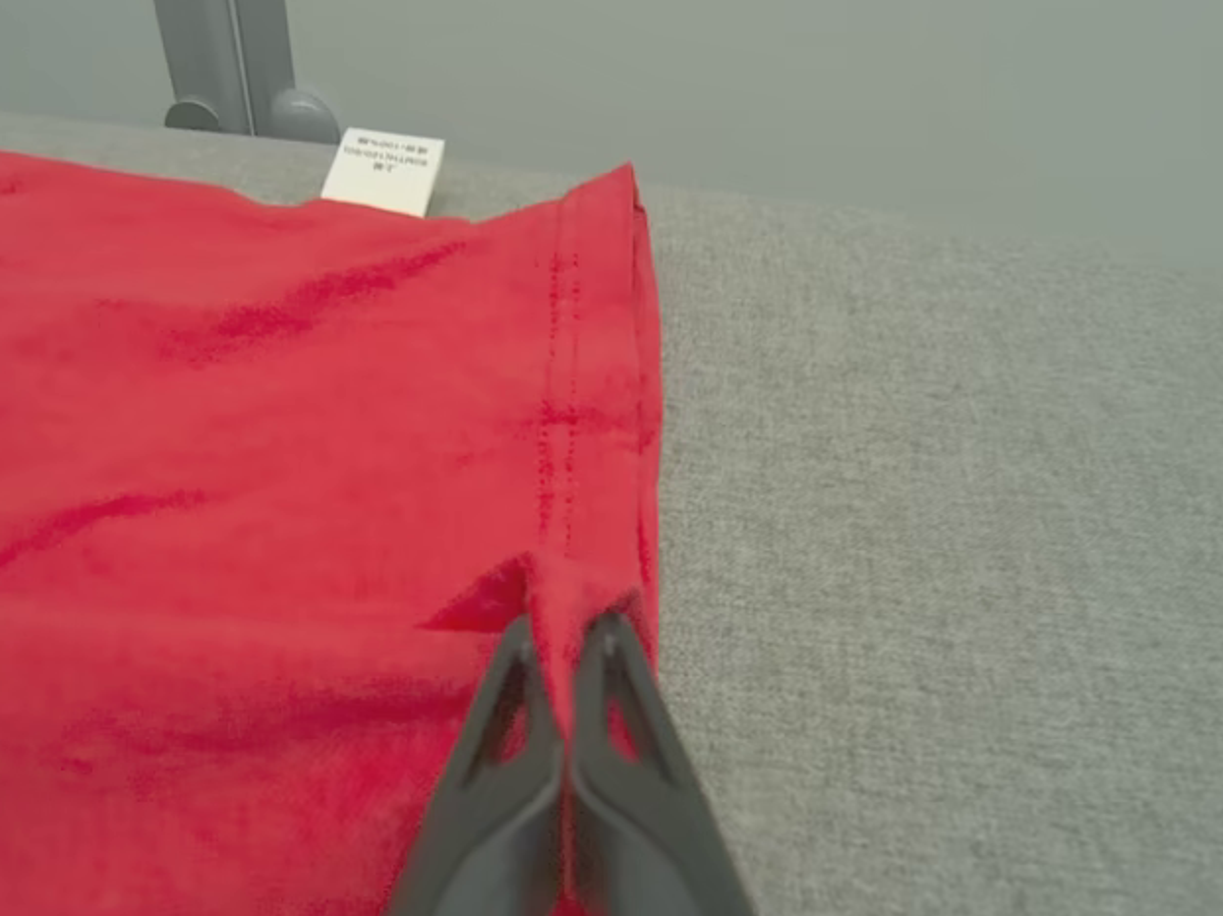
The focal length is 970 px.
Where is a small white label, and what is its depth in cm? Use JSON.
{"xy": [380, 168], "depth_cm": 24.7}
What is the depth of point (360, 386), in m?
0.179
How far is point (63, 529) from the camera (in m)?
0.149
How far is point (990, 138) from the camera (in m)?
0.526
